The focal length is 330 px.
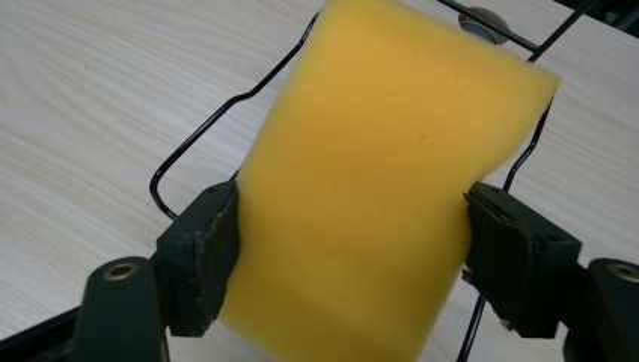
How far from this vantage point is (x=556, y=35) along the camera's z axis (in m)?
0.18

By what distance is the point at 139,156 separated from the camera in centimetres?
20.4

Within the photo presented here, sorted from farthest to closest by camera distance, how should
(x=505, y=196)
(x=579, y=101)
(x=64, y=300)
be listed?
1. (x=579, y=101)
2. (x=64, y=300)
3. (x=505, y=196)

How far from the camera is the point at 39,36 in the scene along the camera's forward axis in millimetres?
232

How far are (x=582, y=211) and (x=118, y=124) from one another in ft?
1.06

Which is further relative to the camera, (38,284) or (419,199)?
(38,284)

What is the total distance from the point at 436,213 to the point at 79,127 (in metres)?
0.22

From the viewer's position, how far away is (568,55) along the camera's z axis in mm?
297

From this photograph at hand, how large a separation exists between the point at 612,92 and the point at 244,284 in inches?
13.88

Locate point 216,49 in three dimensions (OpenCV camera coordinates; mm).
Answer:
(-78, -100, 248)

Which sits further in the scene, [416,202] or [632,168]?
[632,168]

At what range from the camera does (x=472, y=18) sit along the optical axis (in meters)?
0.29

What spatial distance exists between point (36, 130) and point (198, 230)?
204 mm

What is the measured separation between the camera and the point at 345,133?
8.9cm

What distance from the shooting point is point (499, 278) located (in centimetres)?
7.7

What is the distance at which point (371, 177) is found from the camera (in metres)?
0.09

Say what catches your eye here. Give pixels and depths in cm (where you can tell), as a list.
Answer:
- basket wire [211, 121]
- sponge [377, 187]: 9.0 cm

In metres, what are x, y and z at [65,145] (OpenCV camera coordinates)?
(-0.157, -0.022, 0.201)
